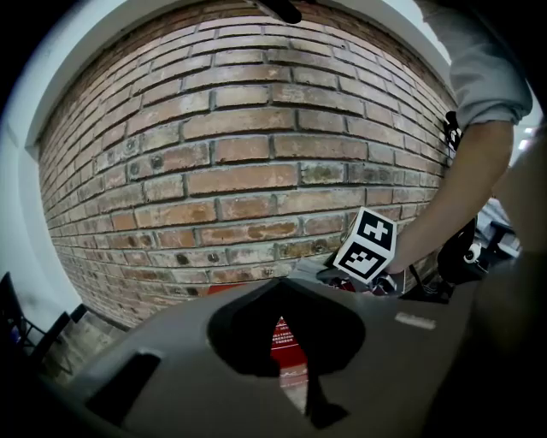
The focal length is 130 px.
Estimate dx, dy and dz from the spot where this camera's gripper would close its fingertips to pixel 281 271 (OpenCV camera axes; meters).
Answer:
(0.006, 0.092, 0.216)

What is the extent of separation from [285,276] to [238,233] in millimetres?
173

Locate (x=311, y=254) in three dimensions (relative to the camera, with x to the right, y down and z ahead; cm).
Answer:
(9.2, 9.9, 32.4)

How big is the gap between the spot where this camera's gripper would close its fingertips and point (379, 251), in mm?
123

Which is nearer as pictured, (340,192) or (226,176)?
(226,176)

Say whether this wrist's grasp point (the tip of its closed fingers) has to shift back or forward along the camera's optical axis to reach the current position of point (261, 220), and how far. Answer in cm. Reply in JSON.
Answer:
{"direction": "forward", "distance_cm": 17.0}

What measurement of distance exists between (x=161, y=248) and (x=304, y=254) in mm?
374

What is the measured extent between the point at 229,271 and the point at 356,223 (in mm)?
303

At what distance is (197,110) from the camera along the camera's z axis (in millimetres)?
197

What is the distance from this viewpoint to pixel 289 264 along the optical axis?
1.061 ft

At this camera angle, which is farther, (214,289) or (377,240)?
(214,289)

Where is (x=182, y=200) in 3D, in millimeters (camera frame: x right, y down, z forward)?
(-204, -35, 244)

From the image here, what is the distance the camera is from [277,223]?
288 mm

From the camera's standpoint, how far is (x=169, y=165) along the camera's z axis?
220mm

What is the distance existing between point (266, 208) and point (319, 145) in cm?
18.1

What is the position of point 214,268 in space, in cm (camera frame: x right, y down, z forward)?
(-15.7, 13.2, 30.0)

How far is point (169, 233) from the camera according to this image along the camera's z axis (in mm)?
259

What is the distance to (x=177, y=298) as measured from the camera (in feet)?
1.030

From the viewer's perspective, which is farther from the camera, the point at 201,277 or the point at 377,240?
the point at 201,277

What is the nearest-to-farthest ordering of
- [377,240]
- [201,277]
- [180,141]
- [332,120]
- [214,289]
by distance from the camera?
[377,240] < [180,141] < [332,120] < [214,289] < [201,277]

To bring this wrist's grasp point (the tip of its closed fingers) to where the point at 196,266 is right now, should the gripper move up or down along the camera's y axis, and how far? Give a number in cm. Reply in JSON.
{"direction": "down", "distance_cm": 7.5}

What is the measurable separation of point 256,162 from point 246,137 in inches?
2.22

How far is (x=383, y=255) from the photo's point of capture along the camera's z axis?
131 millimetres

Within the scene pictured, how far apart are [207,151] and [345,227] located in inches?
14.57

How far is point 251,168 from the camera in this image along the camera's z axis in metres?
0.248

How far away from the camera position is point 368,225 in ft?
0.514

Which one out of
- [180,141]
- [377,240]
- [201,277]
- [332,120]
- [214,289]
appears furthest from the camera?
[201,277]
